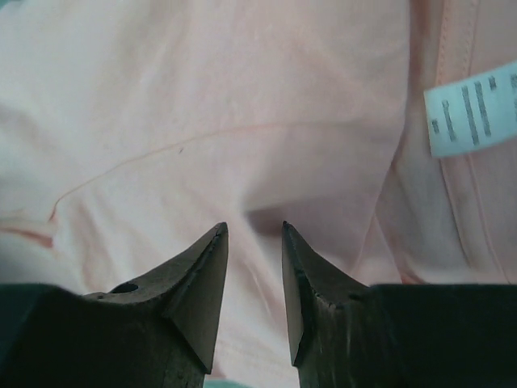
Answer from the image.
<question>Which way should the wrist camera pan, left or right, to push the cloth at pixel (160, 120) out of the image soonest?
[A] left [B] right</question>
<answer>B</answer>
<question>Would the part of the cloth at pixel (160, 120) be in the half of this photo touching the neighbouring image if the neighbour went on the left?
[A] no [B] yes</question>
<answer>B</answer>
